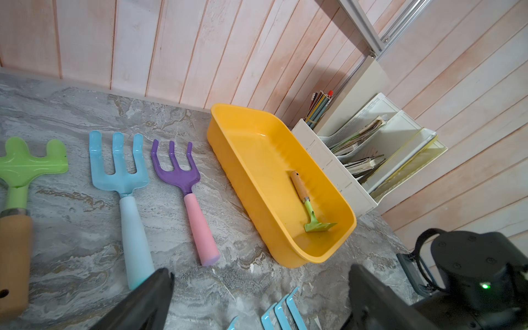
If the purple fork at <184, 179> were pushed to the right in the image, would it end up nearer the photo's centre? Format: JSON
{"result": "yes"}

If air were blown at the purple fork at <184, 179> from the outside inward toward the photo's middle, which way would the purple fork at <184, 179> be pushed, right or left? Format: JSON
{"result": "right"}

